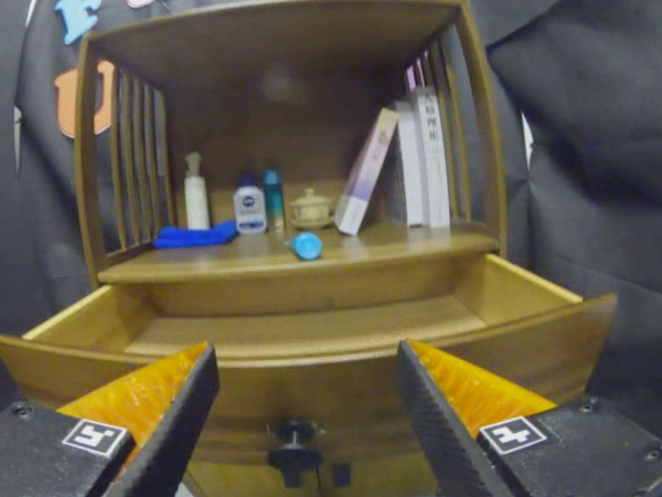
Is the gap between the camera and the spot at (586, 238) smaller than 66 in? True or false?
True
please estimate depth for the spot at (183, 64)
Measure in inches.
The camera sees the spot at (183, 64) at a depth of 20.2 in.
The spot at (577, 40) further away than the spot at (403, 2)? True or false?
True
